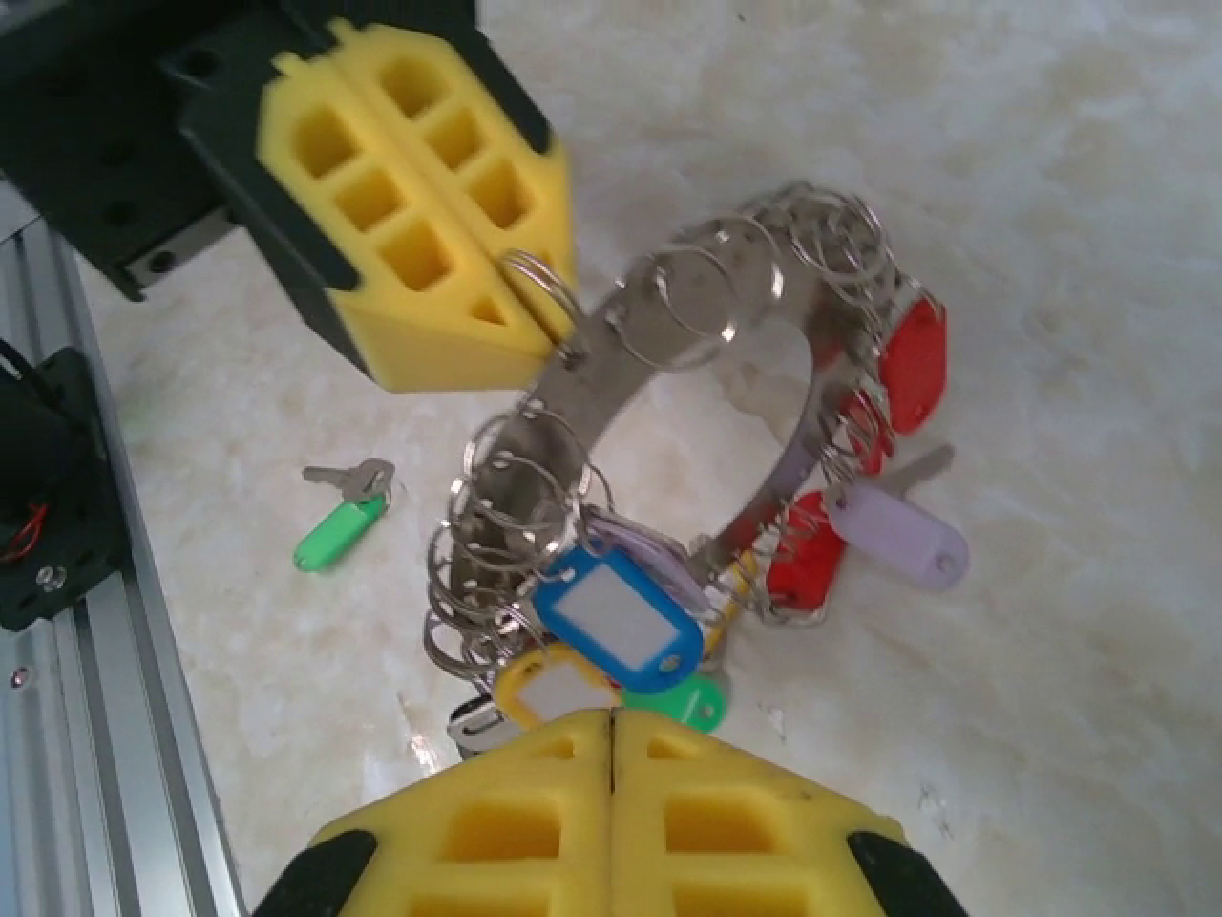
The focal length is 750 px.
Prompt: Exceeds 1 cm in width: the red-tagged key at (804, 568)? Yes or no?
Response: yes

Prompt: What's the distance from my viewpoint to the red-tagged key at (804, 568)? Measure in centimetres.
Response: about 26.1 cm

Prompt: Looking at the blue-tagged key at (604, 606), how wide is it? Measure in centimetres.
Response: about 2.2 cm

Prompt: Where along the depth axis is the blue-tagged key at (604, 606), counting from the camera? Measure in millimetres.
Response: about 157 mm

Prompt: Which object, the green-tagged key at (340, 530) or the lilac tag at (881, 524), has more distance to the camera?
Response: the green-tagged key

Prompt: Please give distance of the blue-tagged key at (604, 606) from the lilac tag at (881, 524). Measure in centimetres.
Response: about 12.8 cm

